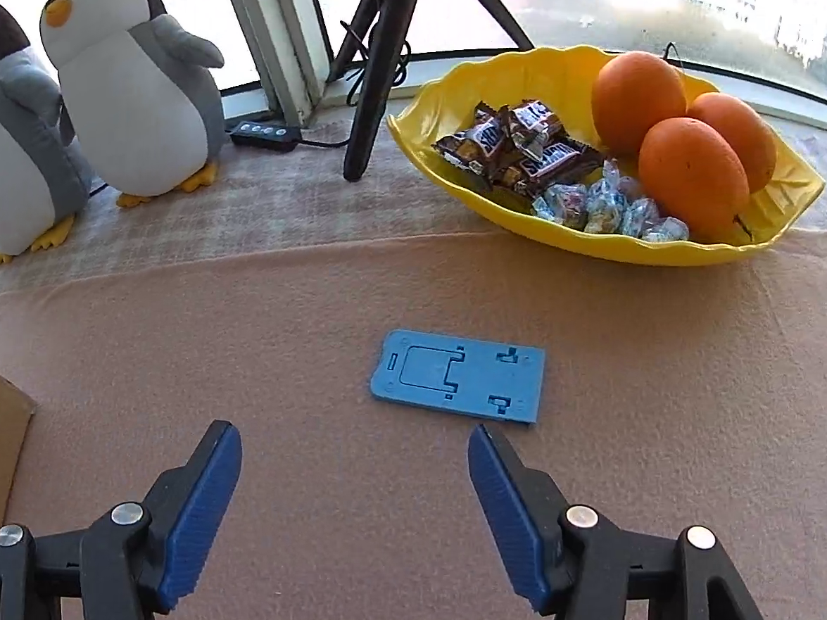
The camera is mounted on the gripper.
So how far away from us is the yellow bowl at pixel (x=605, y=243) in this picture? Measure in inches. 6.4 inches
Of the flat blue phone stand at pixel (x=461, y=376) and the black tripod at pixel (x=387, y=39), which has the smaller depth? the flat blue phone stand
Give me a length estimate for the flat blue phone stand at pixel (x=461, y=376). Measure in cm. 7.8 centimeters
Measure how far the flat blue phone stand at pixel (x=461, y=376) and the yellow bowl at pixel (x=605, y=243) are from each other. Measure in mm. 88 millimeters
